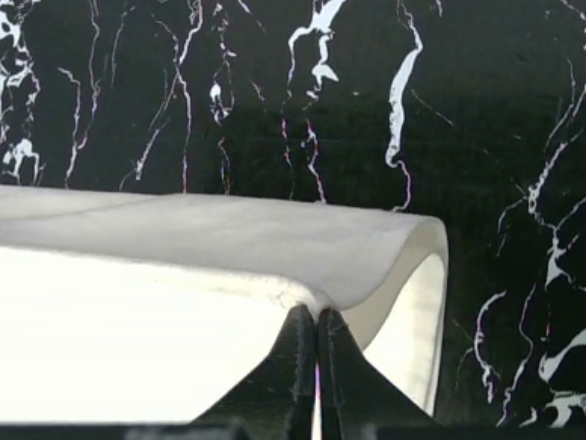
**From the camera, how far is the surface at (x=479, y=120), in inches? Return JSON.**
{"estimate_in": 9}

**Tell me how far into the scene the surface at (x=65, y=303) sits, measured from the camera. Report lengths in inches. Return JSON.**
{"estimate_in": 12}

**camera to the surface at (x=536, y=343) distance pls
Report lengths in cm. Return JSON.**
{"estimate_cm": 20}

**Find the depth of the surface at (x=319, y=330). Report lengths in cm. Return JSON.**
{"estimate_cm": 13}

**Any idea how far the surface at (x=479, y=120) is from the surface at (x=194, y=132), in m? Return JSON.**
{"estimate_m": 0.14}

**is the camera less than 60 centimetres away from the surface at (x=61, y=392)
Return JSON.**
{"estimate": true}

